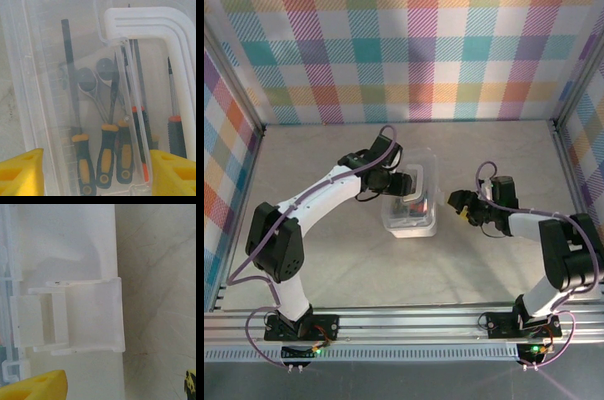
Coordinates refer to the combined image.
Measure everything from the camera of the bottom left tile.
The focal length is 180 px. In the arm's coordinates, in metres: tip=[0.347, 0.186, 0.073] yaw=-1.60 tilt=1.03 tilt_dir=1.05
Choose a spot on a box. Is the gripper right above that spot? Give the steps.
Box: at (61, 247)
Going straight down, the gripper lands at: (194, 358)
Gap right in the image ≈ -0.048 m
Gap up in the image ≈ 0.078 m
Image right, in the arm's axes = (cos(yaw), sin(yaw)) = (cos(-1.60), sin(-1.60)) = (-0.029, -1.000)
Image up, in the arm's axes = (-sin(yaw), cos(yaw)) = (1.000, -0.029)
Move = gap right * image right + gap up * image up = -0.048 * (-0.029, -1.000) + 0.078 * (1.000, -0.029) = (0.079, 0.046) m
Goal = tip + move = (0.347, 0.186) + (0.079, 0.046) = (0.426, 0.232) m
Length of the move = sqrt(0.079^2 + 0.046^2) = 0.091 m
Lined up (within 0.02 m)? 0.091 >= 0.02, so no
